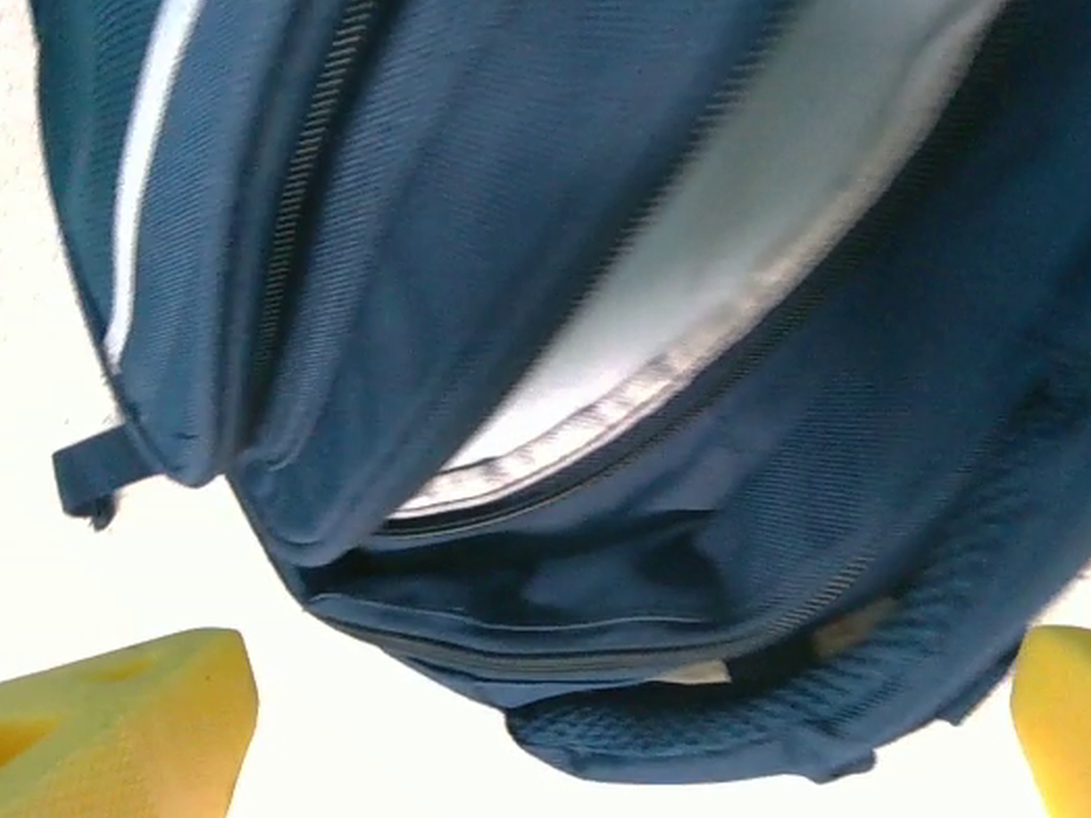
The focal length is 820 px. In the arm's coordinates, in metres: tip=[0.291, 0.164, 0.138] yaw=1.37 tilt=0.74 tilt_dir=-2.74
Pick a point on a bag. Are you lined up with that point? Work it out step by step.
Bag: at (813, 234)
Going straight down, the gripper lands at: (801, 588)
Gap right in the picture ≈ 0.007 m
Gap up in the picture ≈ 0.068 m
Picture right, in the arm's axes = (cos(yaw), sin(yaw)) = (cos(1.37), sin(1.37)) = (0.199, 0.980)
Picture up, in the arm's axes = (-sin(yaw), cos(yaw)) = (-0.980, 0.199)
Move = gap right · picture right + gap up · picture up = 0.007 · (0.199, 0.980) + 0.068 · (-0.980, 0.199) = (-0.065, 0.020) m
Goal = tip + move = (0.291, 0.164) + (-0.065, 0.020) = (0.226, 0.184) m
Length of the move = √((-0.065)² + 0.020²) = 0.068 m
Lined up (within 0.02 m)? 0.068 ≥ 0.02, so no
